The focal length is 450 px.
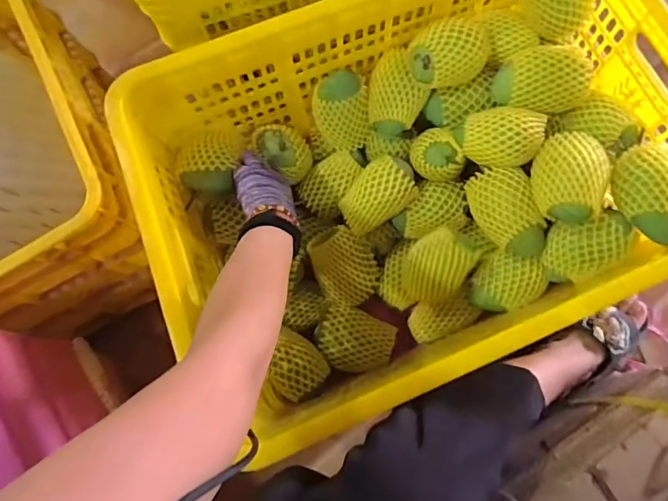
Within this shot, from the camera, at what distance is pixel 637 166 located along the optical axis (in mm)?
488

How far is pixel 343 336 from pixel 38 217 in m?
0.418

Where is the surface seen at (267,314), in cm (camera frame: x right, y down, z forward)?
(-5.1, 4.9, 36.6)

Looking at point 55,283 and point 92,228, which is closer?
point 92,228

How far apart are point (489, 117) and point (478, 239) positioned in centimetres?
18.2

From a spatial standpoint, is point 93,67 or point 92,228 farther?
point 93,67

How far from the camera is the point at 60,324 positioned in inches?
24.52

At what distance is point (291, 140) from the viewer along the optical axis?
619mm

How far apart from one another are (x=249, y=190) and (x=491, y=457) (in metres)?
0.366

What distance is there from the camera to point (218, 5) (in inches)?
21.75

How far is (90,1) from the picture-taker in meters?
0.929

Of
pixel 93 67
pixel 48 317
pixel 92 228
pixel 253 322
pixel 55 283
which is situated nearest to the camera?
pixel 253 322

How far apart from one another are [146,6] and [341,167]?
1.017 feet

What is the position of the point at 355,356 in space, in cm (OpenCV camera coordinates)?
(3.0, 13.9, 61.9)

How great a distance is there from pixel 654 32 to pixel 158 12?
1.897 feet

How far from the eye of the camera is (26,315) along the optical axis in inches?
22.10

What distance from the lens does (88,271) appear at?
548 millimetres

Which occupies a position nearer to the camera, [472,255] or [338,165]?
[472,255]

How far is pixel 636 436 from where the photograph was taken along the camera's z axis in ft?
1.350

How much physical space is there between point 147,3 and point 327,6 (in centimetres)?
22.0

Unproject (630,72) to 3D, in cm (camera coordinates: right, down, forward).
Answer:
(36.6, -22.0, 51.8)

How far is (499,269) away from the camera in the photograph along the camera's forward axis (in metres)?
0.570

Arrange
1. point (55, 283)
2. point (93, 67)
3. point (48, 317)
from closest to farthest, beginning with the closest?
point (55, 283) → point (48, 317) → point (93, 67)
